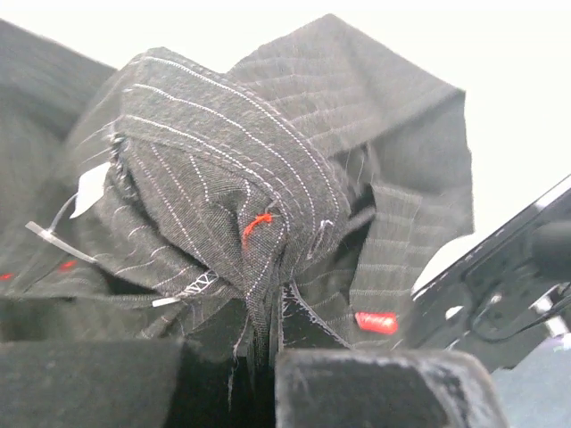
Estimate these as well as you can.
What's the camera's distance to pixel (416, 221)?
Approx. 13 inches.
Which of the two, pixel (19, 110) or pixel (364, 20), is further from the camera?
Pixel (364, 20).
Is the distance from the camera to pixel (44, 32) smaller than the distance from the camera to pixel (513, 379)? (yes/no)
Yes.
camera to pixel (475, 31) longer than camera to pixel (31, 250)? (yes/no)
Yes.
